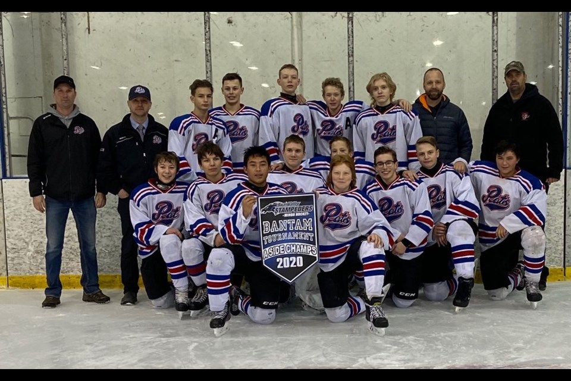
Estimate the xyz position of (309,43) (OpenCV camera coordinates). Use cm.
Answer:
(20, -124, 475)

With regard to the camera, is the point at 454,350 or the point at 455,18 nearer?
the point at 454,350

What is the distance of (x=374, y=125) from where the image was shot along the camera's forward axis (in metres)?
3.86

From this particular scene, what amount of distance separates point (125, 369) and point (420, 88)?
333 centimetres

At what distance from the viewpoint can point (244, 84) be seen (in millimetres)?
4793

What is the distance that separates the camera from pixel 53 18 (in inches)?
184

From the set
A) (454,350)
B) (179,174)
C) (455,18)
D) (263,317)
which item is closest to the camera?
(454,350)

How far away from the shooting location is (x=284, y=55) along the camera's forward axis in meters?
4.76

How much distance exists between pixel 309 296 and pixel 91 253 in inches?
62.3

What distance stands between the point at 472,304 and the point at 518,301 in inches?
12.1

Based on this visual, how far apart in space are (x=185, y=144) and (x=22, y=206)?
4.83ft

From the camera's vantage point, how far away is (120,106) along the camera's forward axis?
15.7 ft

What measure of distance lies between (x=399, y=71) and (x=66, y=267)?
3.12 metres

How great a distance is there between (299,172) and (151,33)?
217 centimetres

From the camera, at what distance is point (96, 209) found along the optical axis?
4324 mm

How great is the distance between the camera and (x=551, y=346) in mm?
2707

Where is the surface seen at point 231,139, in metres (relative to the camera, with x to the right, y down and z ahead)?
(-0.39, -0.36, 4.01)

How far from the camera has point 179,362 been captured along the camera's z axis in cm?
257

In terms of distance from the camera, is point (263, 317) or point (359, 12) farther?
point (359, 12)

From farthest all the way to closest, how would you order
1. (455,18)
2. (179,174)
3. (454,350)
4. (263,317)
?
(455,18)
(179,174)
(263,317)
(454,350)

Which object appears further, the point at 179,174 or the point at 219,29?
the point at 219,29

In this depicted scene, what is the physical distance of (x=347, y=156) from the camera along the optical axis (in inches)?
130

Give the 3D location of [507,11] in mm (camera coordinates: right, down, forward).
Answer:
(1799, -1456, 4570)
